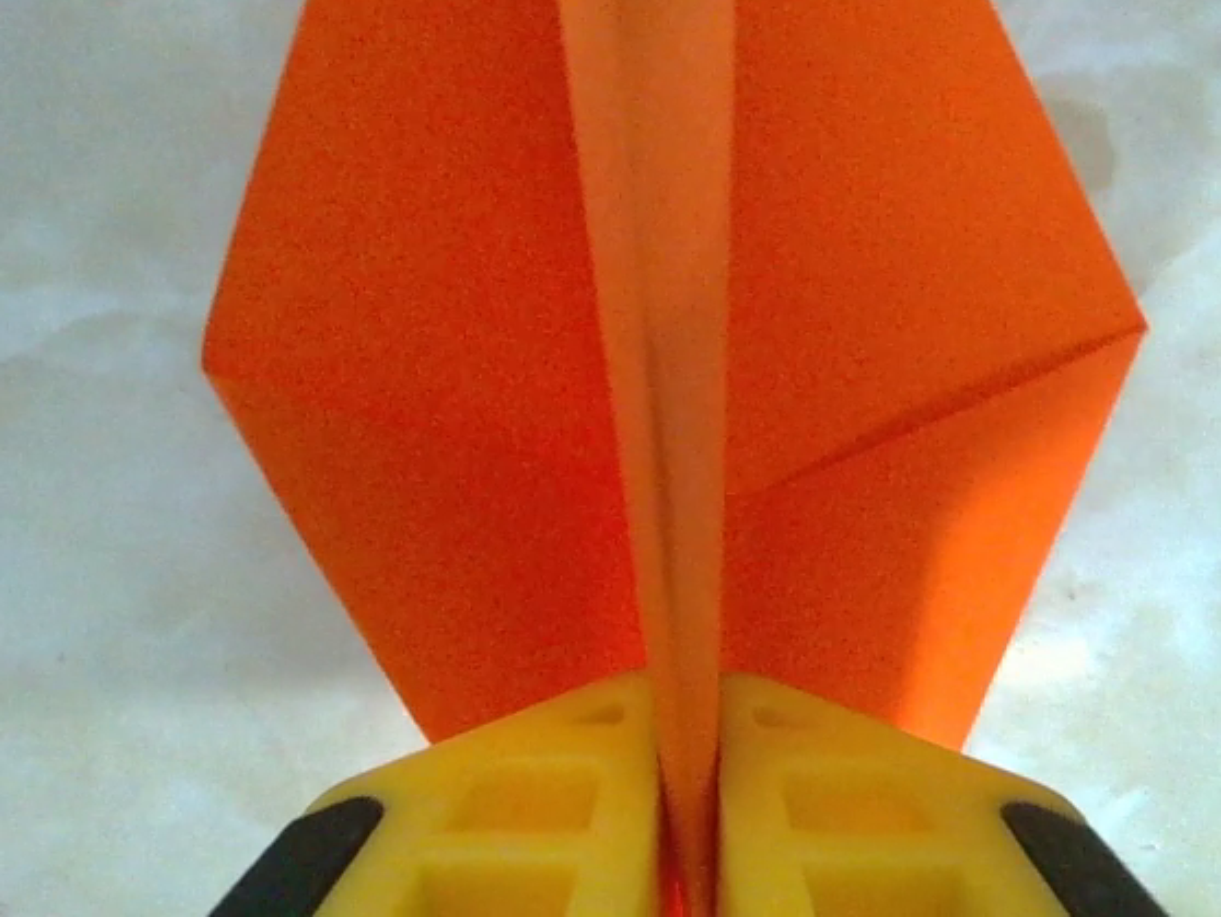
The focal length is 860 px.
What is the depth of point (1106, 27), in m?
0.104
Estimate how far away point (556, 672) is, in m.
0.096
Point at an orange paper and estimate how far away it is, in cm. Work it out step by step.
Position in the image: (532, 335)
Endpoints: (294, 519), (1033, 101)
Apparent span = √((1033 - 294)² + (519 - 101)²) = 849 px
Actual span ≈ 8.7 cm
Distance from the camera = focal length · actual span / apparent span = 860 · 8.7 / 849 = 8.8 cm
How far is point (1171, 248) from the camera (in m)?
0.110
